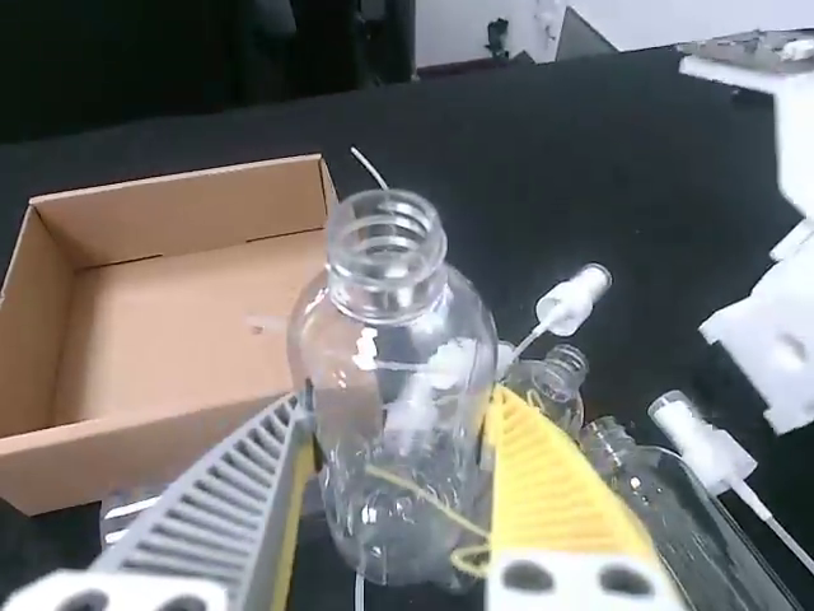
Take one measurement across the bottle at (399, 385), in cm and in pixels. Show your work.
Actual size ≈ 3.8 cm
Edges: (310, 407), (494, 362)
Apparent size = √((494 − 310)² + (407 − 362)²) = 189 px
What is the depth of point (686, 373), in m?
0.313
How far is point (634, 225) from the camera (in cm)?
40.2
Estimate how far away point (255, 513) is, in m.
0.093
